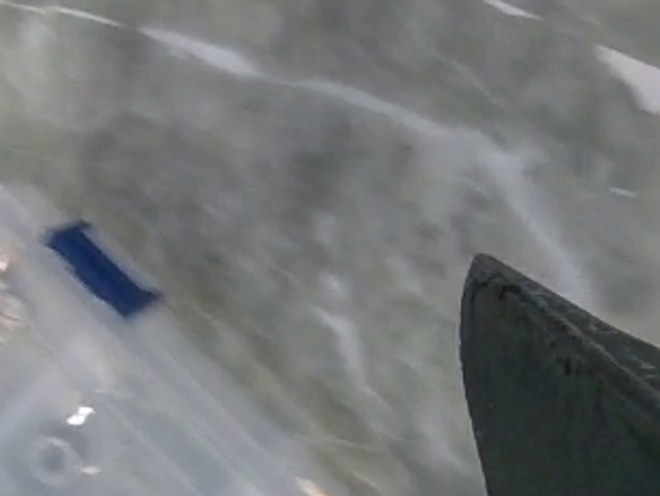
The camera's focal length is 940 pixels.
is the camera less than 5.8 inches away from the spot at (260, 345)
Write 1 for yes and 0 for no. 0
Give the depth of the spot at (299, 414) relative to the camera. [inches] 9.6 inches.
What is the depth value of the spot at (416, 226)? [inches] 9.2 inches.
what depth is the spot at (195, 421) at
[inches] 9.7 inches.
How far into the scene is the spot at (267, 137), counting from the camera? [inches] 9.3 inches.
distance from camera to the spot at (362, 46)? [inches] 9.1 inches.
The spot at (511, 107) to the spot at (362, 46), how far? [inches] 1.5 inches.
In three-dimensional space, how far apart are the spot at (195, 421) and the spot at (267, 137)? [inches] 3.0 inches.
